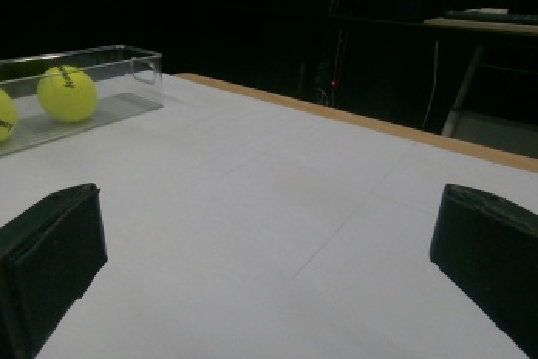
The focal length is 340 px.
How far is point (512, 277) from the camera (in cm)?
6.8
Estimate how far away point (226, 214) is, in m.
0.268
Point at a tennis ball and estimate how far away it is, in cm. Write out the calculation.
Position in the image: (67, 95)
Edges: (37, 93), (96, 93)
Apparent size = 96 - 37 = 59 px
True size: about 6.3 cm
Depth = focal length * true size / apparent size = 340 * 6.3 / 59 = 36.3 cm
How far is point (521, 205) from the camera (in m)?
0.295
